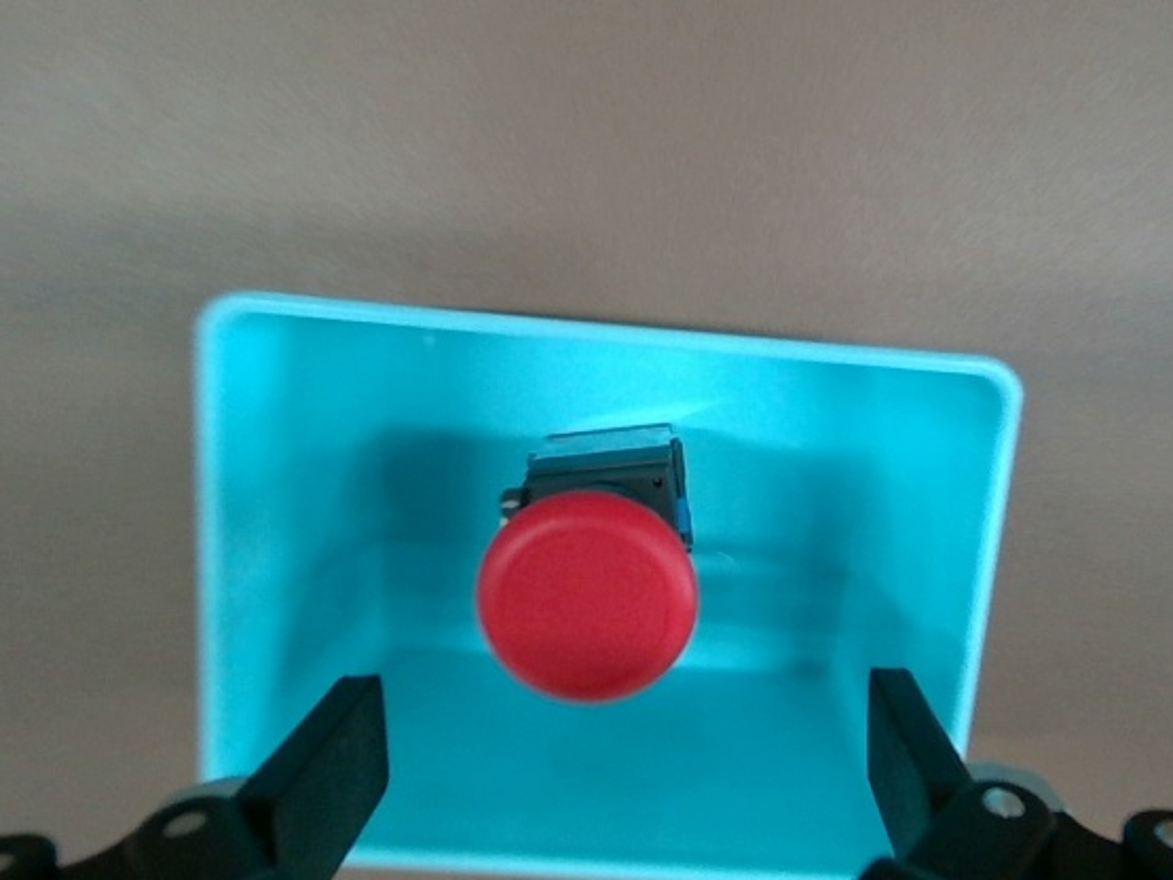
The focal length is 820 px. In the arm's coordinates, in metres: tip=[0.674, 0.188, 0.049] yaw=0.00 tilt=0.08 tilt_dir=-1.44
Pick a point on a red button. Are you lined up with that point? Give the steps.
Red button: pixel (586, 595)
Where the gripper would land: (642, 572)
Error right in the image ≈ -0.006 m
Error up in the image ≈ 0.029 m (as if seen from straight overhead; perspective puts the point's pixel below the landing spot)
Image right, in the arm's axes = (cos(yaw), sin(yaw)) = (cos(0.00), sin(0.00)) = (1.000, 0.000)
Image up, in the arm's axes = (-sin(yaw), cos(yaw)) = (0.000, 1.000)
Move = error right · image right + error up · image up = -0.006 · (1.000, 0.000) + 0.029 · (0.000, 1.000) = (-0.006, 0.029) m
New position = tip + move = (0.674, 0.188) + (-0.006, 0.029) = (0.668, 0.217) m
Length of the move = √((-0.006)² + 0.029²) = 0.030 m
Lined up (within 0.02 m)? 0.030 ≥ 0.02, so no
